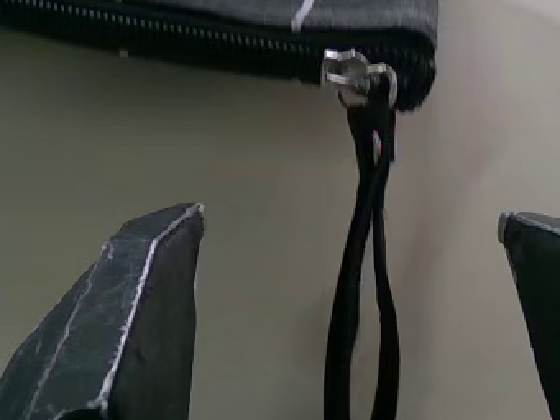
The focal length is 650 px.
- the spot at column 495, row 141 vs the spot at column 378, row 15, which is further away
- The spot at column 495, row 141.
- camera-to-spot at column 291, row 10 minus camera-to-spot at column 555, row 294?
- 5.4 centimeters.
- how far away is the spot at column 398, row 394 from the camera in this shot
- 11.9 centimeters.
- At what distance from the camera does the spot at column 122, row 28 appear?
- 14.0 centimeters.
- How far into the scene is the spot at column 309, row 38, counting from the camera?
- 13.1 centimeters.
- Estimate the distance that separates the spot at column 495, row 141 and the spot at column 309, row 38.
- 6.3 centimeters.
